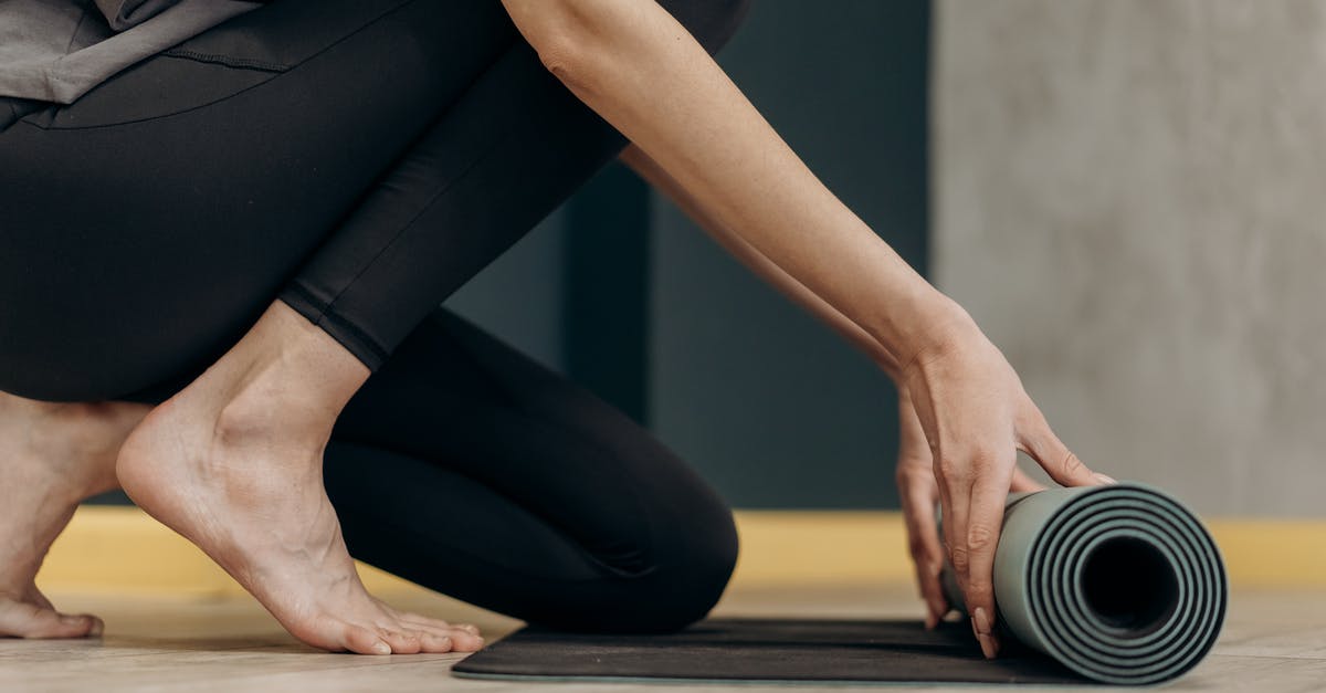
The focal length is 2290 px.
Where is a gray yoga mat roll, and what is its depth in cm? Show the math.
Position in the image: (1108, 581)
Opposite edges: (947, 571), (1222, 613)
Apparent span = √((1222 - 947)² + (613 - 571)²) = 278 px
Physical span ≈ 16.0 cm
Depth = focal length × physical span / apparent span = 2290 × 16.0 / 278 = 131.8 cm
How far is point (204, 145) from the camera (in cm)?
146.9
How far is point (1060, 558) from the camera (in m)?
1.307
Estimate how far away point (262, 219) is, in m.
1.496
